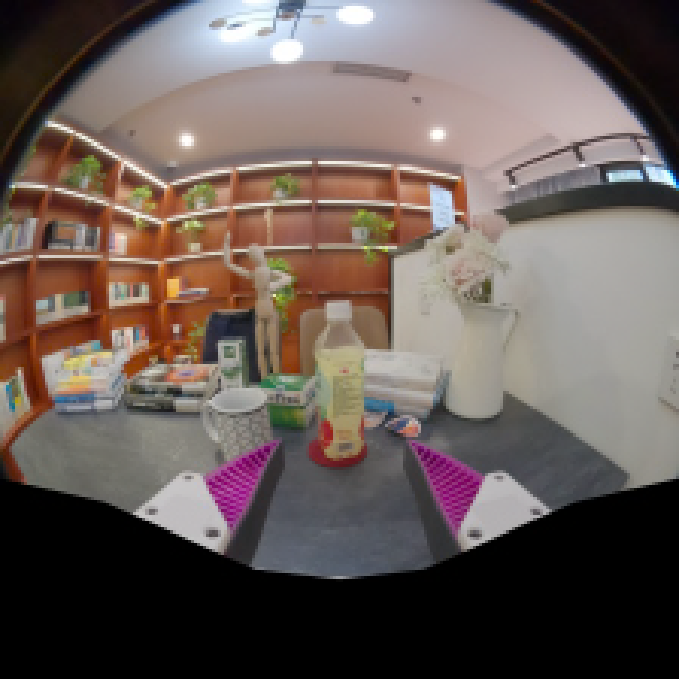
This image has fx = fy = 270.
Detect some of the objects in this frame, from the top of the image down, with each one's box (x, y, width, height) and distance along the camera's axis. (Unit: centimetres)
- green potted plant: [270, 173, 30, 27], 215.4 cm
- green potted plant: [182, 182, 33, 30], 201.0 cm
- green potted plant: [176, 218, 30, 34], 211.9 cm
- wooden mannequin figure: [224, 233, 67, 146], 49.2 cm
- green potted plant: [267, 258, 30, 75], 230.8 cm
- book stack: [109, 282, 40, 27], 161.3 cm
- plastic drink bottle: [309, 300, 58, 167], 30.3 cm
- beige chair: [300, 306, 91, 70], 120.4 cm
- book stack: [112, 324, 37, 31], 188.0 cm
- green white box: [218, 336, 31, 55], 51.9 cm
- book stack: [364, 349, 85, 72], 47.3 cm
- book stack: [124, 364, 94, 48], 48.6 cm
- white patterned mug: [200, 388, 73, 73], 30.1 cm
- red round coaster: [309, 440, 58, 27], 35.7 cm

